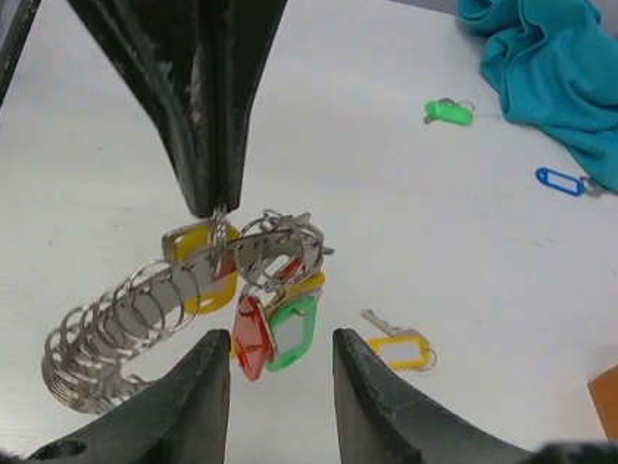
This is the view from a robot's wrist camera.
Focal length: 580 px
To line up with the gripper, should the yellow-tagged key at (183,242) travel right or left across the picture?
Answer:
right
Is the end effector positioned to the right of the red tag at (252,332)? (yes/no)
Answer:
yes
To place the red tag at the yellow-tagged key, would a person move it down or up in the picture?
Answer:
up
